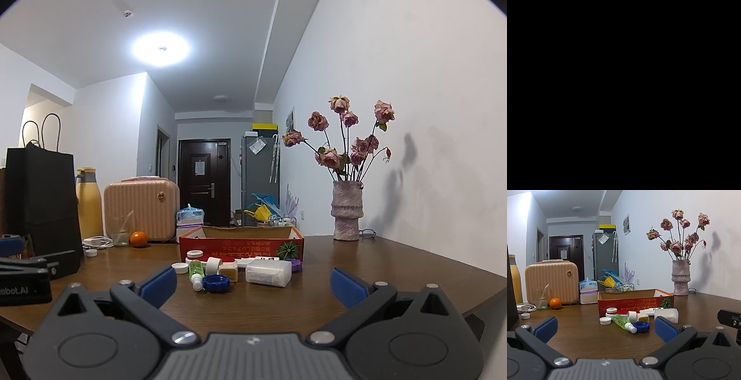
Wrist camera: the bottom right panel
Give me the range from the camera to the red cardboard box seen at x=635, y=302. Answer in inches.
Approx. 24.6 inches
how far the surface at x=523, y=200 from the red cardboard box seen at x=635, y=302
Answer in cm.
Approx. 332.5 centimetres
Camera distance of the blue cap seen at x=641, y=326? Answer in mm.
Approx. 443 millimetres
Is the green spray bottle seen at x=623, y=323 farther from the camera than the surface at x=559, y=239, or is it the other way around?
The surface at x=559, y=239
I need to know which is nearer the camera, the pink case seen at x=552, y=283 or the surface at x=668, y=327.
The surface at x=668, y=327
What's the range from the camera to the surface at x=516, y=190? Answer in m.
Approx. 2.090 metres
